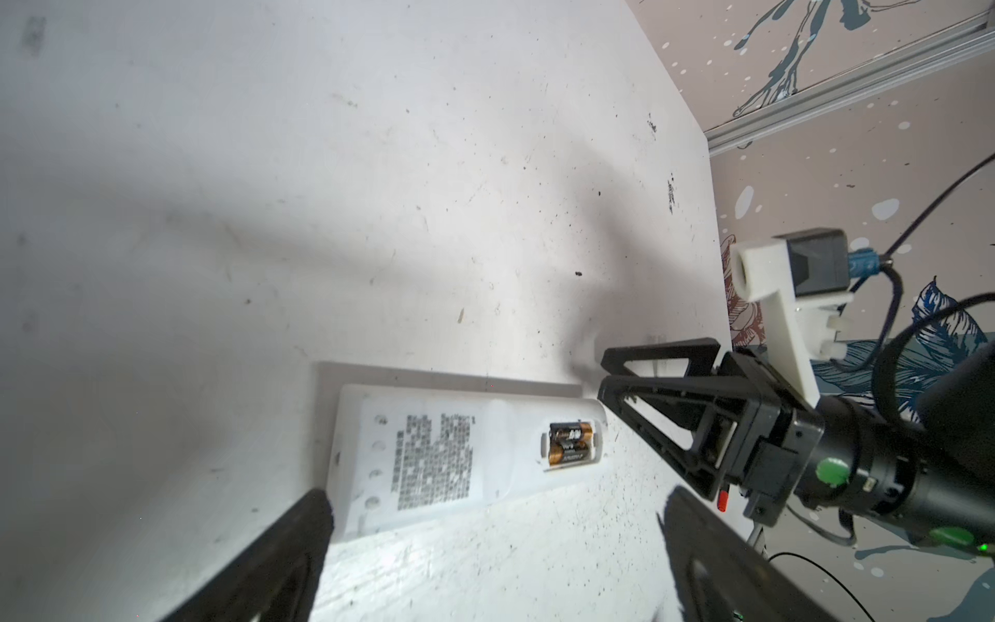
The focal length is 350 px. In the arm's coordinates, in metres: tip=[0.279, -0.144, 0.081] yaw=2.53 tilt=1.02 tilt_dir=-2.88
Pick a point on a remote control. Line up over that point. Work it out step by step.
Remote control: at (431, 457)
Where the gripper would land: (387, 476)
Error right in the picture ≈ 0.019 m
Error up in the picture ≈ 0.004 m
Picture right, in the arm's axes = (cos(yaw), sin(yaw)) = (cos(2.53), sin(2.53)) = (-0.819, 0.574)
Picture up, in the arm's axes = (-sin(yaw), cos(yaw)) = (-0.574, -0.819)
Move = error right × picture right + error up × picture up = 0.019 × (-0.819, 0.574) + 0.004 × (-0.574, -0.819) = (-0.018, 0.008) m
Target = tip + move = (0.279, -0.144) + (-0.018, 0.008) = (0.261, -0.136) m
Length of the move = √((-0.018)² + 0.008²) = 0.01970 m
Lined up already (within 0.02 m)? 0.01970 < 0.02, so yes
